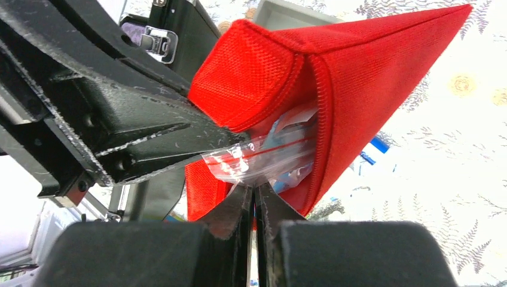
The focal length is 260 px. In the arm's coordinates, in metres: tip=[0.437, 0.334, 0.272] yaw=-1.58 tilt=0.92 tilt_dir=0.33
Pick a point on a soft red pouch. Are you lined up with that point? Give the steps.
Soft red pouch: at (354, 65)
Where the gripper would land if it went straight down: (325, 154)
Gap right in the image ≈ 0.056 m
Gap up in the image ≈ 0.052 m
Image right, in the arm's axes = (cos(yaw), sin(yaw)) = (cos(-1.58), sin(-1.58)) = (-0.009, -1.000)
Image up, in the arm's axes = (-sin(yaw), cos(yaw)) = (1.000, -0.009)
Move = gap right × image right + gap up × image up = 0.056 × (-0.009, -1.000) + 0.052 × (1.000, -0.009) = (0.051, -0.056) m
Goal = tip + move = (0.437, 0.334) + (0.051, -0.056) = (0.488, 0.278) m
Distance to move = √(0.051² + (-0.056)²) = 0.076 m
Lined up (within 0.02 m)? 0.076 ≥ 0.02, so no
